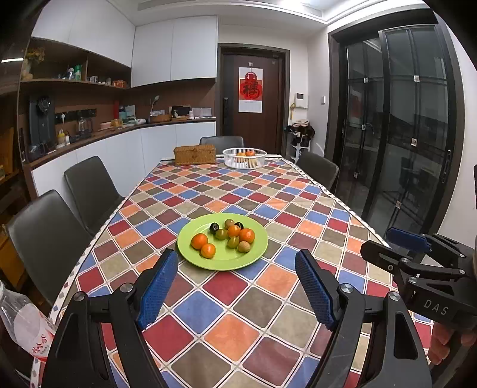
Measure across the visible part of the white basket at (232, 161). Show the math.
Real size: about 23.2 cm
Opposite edges: (224, 157), (265, 159)
Size in pixels = sqrt((265 - 224)^2 + (159 - 157)^2) = 41 px
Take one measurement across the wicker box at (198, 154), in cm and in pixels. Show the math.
Real size: about 24.9 cm
Opposite edges: (174, 156), (215, 153)
Size in pixels = sqrt((215 - 174)^2 + (156 - 153)^2) = 41 px
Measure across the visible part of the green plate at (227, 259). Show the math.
Real size: about 21.9 cm
Opposite edges: (177, 241), (267, 241)
Size in pixels = 267 - 177 = 90 px
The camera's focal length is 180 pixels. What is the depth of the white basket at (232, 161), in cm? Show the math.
Distance = focal length * real size / size in pixels = 180 * 23.2 / 41 = 101.9 cm
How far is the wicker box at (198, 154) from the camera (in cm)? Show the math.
Distance = focal length * real size / size in pixels = 180 * 24.9 / 41 = 109.3 cm
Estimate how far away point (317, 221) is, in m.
0.546
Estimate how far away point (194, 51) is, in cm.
149.0
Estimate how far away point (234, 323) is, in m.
0.259
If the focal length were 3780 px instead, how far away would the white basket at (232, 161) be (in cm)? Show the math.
Distance = focal length * real size / size in pixels = 3780 * 23.2 / 41 = 2138.9 cm
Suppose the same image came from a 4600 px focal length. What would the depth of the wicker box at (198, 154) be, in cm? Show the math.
Distance = focal length * real size / size in pixels = 4600 * 24.9 / 41 = 2793.7 cm
